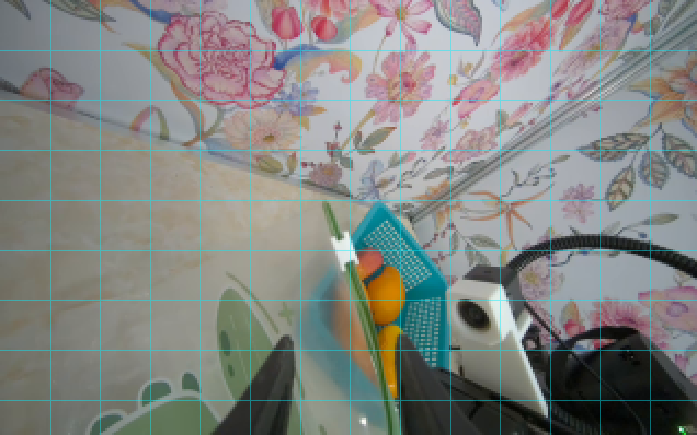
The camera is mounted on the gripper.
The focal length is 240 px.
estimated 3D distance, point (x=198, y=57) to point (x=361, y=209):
489 mm
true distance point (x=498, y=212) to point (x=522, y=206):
65 mm
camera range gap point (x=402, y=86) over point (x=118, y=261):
195 mm
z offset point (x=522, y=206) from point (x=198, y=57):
393 mm
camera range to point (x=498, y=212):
769 mm
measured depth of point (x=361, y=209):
708 mm
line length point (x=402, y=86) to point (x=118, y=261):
502 mm
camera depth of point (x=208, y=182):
409 mm
